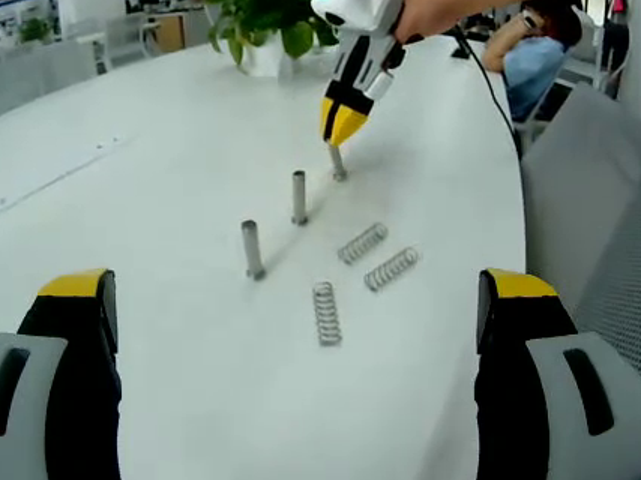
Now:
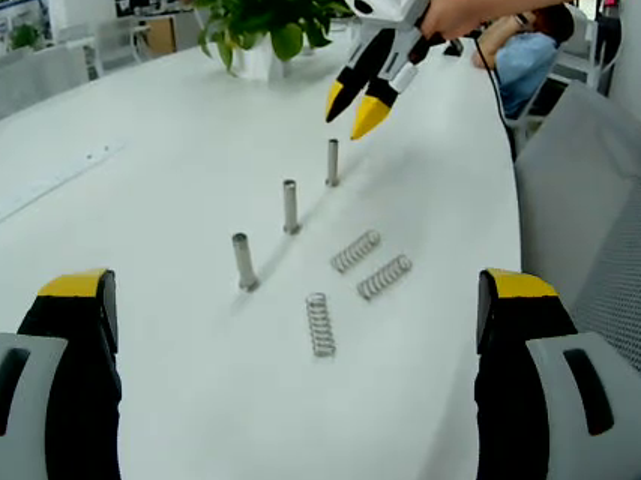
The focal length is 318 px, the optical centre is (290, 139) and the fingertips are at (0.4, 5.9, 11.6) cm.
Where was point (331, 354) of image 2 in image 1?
[336, 344]
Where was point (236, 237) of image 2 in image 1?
[245, 224]
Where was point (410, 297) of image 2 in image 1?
[415, 291]
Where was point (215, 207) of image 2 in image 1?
[223, 197]
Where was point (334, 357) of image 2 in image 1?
[339, 347]
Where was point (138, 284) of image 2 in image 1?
[145, 272]
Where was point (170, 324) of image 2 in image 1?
[176, 311]
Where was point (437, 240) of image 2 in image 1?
[444, 235]
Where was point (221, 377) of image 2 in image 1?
[226, 364]
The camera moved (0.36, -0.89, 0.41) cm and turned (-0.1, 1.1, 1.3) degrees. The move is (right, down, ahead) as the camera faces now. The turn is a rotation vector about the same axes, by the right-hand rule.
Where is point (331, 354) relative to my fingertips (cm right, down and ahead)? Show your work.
In image 1: (336, 344)
Lens distortion: too large to triangulate
Depth by eye ~ 18.8 cm
Right of the camera ~ 2.9 cm
Down from the camera ~ 15.5 cm
From the fingertips = (right, down, depth) - fingertips = (2.9, 15.5, 18.8) - (0.4, 5.9, 11.6) = (2.5, 9.6, 7.2) cm
Would closing now pinch that exact spot? no
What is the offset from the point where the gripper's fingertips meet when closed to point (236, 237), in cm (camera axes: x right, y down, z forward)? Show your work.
In image 1: (245, 224)
Lens distortion: too large to triangulate
Depth by eye ~ 22.6 cm
Right of the camera ~ -4.0 cm
Down from the camera ~ 7.3 cm
From the fingertips = (right, down, depth) - fingertips = (-4.0, 7.3, 22.6) - (0.4, 5.9, 11.6) = (-4.4, 1.4, 11.0) cm
Would closing now pinch that exact spot? no
